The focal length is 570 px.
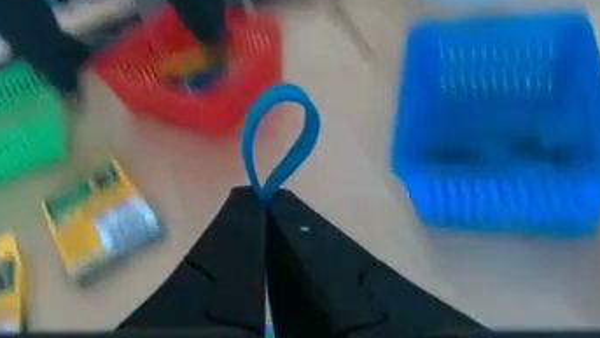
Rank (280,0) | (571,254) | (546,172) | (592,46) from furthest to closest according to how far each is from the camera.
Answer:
(280,0)
(592,46)
(571,254)
(546,172)

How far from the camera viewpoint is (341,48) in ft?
1.747

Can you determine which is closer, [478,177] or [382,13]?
[478,177]

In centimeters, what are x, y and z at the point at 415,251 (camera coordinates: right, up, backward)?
(6.7, -4.8, -35.9)

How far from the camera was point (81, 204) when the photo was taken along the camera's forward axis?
0.435 meters

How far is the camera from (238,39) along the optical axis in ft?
1.683

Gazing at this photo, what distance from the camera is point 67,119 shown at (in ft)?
1.753

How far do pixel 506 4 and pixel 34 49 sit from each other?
47.6cm

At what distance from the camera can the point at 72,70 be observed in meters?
0.141

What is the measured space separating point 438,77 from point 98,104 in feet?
1.070

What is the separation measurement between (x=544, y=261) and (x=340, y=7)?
0.341 metres

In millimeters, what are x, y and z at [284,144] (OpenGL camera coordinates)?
(-14, 20, -450)

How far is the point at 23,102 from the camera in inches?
21.24

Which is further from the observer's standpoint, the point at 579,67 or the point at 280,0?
the point at 280,0

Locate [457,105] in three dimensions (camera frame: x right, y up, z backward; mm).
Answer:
(114, 48, -439)

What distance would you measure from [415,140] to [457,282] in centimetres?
9.3

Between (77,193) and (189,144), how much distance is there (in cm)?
10.1

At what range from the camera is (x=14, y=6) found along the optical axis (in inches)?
5.31

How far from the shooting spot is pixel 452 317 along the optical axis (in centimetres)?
6.6

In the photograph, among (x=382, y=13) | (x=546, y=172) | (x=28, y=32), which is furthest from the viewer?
(x=382, y=13)

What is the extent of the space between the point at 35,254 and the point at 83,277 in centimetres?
5.9

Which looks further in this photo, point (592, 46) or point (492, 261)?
point (592, 46)

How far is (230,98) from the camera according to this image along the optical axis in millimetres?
442
